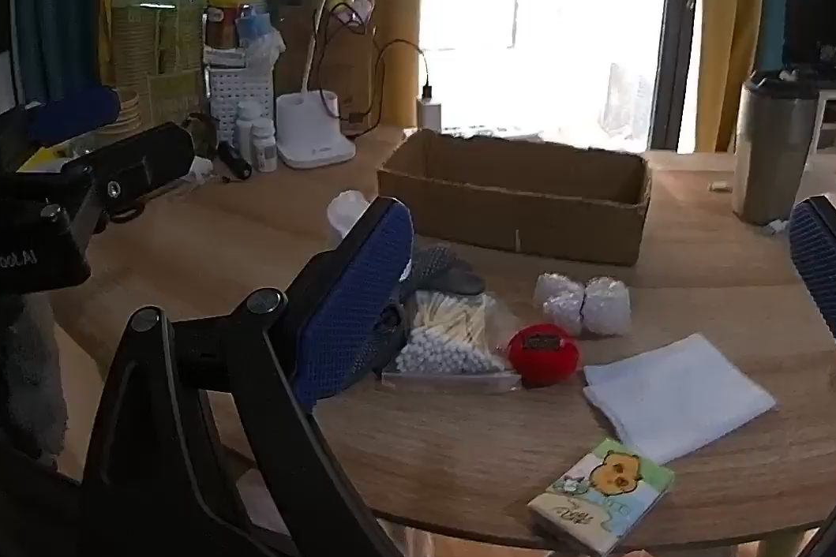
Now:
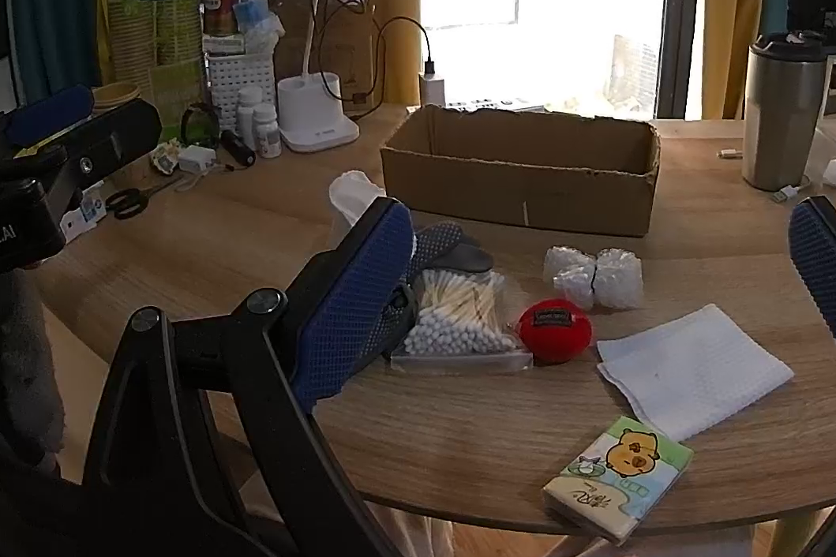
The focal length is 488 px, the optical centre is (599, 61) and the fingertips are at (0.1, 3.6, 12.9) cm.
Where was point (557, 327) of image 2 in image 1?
[545, 351]
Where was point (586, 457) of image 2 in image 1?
[571, 476]
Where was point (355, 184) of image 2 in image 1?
[352, 204]
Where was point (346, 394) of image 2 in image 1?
[340, 403]
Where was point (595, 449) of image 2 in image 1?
[579, 469]
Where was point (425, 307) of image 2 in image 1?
[417, 326]
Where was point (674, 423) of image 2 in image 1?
[657, 446]
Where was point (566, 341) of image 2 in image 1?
[554, 365]
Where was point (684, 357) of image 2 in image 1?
[669, 383]
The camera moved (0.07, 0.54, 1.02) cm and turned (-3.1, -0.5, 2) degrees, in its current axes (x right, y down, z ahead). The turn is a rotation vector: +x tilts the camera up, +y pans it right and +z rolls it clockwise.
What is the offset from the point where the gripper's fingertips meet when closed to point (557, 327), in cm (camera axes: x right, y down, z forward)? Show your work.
In image 1: (545, 351)
Lens distortion: too large to triangulate
Depth ≈ 27.0 cm
Right of the camera ≈ -2.6 cm
Down from the camera ≈ 16.6 cm
From the fingertips = (right, down, depth) - fingertips = (-2.6, 16.6, 27.0) - (0.1, 3.6, 12.9) = (-2.7, 13.0, 14.1) cm
Is that point where the fingertips would close? no
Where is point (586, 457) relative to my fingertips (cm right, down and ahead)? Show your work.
In image 1: (571, 476)
Lens distortion: too large to triangulate
Depth ≈ 17.8 cm
Right of the camera ≈ -0.6 cm
Down from the camera ≈ 19.2 cm
From the fingertips = (right, down, depth) - fingertips = (-0.6, 19.2, 17.8) - (0.1, 3.6, 12.9) = (-0.7, 15.6, 4.9) cm
Is that point where the fingertips would close? no
